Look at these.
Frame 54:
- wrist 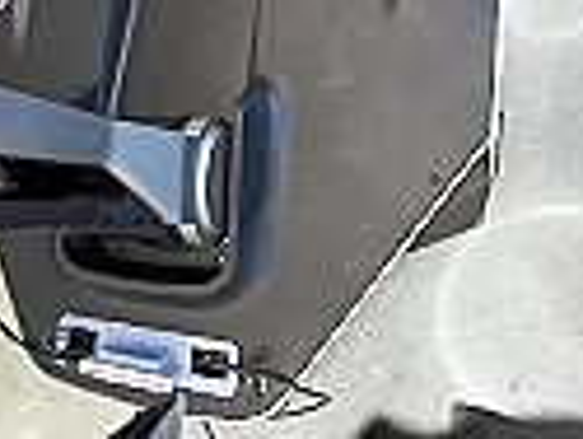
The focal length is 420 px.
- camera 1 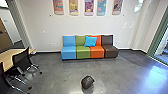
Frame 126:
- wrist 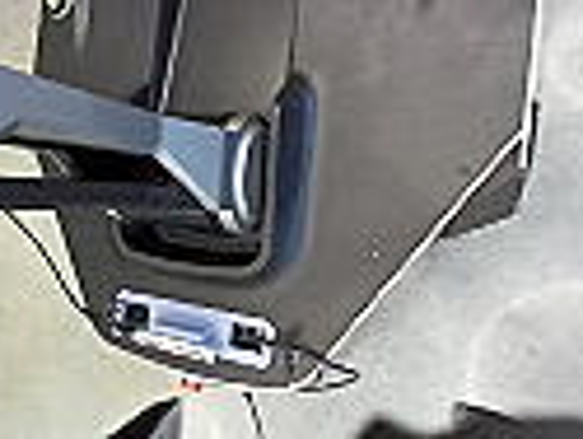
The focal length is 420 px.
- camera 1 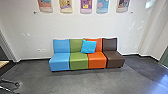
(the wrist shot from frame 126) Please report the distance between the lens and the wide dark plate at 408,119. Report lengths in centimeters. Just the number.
41.2
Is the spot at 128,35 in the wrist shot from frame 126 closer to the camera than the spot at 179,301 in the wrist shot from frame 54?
no
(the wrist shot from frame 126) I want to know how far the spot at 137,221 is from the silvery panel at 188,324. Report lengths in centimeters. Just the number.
15.0
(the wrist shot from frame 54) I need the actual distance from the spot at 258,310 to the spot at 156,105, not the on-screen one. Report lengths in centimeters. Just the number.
26.8
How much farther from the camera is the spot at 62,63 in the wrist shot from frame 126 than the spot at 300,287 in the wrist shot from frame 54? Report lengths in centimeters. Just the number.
18.7
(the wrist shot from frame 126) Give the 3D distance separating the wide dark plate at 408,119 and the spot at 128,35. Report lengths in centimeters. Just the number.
37.9
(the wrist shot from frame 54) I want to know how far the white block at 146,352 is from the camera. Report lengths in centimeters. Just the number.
43.2
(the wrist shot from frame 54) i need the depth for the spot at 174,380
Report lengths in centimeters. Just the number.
42.1
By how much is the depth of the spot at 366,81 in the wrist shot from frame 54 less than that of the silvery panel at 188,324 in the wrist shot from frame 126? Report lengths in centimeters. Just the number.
8.7
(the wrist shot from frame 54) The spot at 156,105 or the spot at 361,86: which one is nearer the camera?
spot at 361,86
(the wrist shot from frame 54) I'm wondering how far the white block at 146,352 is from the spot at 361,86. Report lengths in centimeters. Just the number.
34.4
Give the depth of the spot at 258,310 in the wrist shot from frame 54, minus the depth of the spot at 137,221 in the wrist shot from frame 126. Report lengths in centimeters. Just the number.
-12.7
